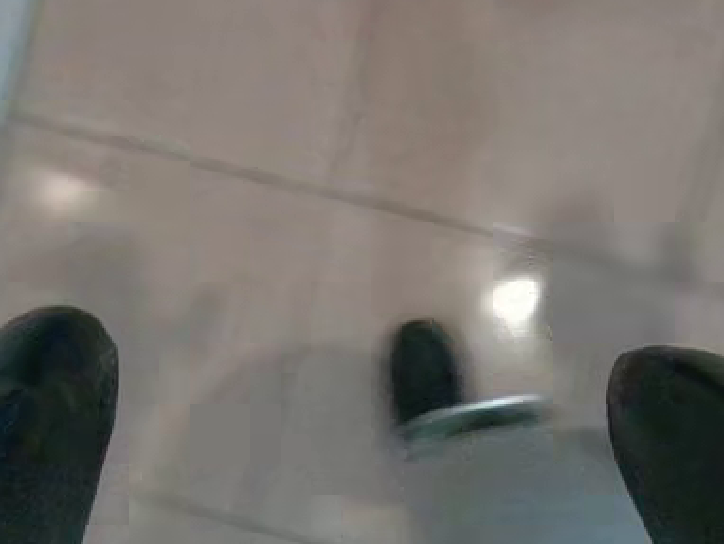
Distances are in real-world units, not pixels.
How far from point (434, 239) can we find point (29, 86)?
368 mm

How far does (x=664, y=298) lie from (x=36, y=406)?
2.025 ft

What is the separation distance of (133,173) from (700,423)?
620 mm

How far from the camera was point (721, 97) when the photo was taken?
0.63 m

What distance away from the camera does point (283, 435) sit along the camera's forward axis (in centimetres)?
64.8

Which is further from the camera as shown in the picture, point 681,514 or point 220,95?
point 220,95

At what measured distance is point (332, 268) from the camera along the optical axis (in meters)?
0.65

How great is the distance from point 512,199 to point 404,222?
88 millimetres

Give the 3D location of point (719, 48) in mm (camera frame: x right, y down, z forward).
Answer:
(278, -174, 630)

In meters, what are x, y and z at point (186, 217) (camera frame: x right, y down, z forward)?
(-0.149, -0.046, 0.651)

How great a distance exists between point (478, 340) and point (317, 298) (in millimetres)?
136

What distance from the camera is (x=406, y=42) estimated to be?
0.64 metres

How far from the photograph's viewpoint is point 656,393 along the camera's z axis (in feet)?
0.30

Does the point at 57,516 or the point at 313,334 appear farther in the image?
the point at 313,334

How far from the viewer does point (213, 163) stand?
648mm

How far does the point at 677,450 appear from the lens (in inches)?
3.49

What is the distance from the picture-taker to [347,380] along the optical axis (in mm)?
644

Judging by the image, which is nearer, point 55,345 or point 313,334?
point 55,345

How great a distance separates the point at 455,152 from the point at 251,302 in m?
0.21

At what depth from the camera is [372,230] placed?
2.107ft

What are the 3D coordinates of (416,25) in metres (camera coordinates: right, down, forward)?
(0.043, -0.198, 0.638)
